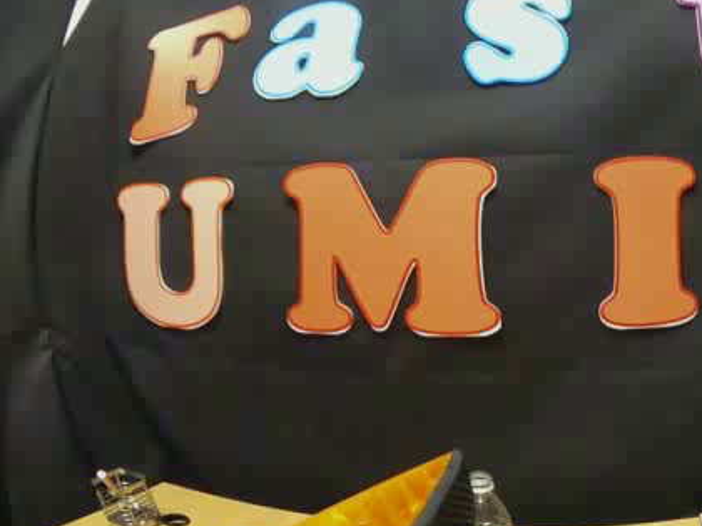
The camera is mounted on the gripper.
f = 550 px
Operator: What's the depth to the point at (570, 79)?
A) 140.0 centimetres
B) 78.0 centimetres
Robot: B
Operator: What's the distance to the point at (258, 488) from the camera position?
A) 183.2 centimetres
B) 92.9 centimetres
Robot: B
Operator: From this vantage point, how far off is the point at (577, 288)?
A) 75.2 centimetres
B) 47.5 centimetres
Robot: A
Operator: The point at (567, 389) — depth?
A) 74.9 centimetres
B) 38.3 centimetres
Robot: A
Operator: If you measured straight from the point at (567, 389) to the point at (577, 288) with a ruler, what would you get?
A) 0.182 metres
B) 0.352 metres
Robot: A
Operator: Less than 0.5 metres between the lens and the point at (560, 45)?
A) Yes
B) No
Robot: B
